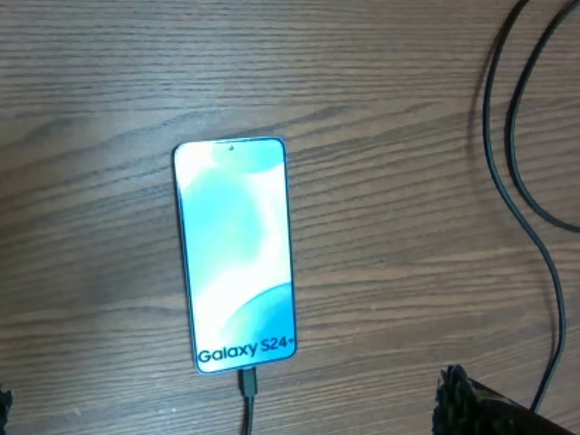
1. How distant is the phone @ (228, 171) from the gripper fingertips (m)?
Measured from the fingertips, the phone @ (228, 171) is 0.218 m away.
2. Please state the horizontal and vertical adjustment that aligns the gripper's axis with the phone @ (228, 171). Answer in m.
Aligning the claw with the phone @ (228, 171) in the gripper's frame takes 0.003 m right and 0.023 m down.
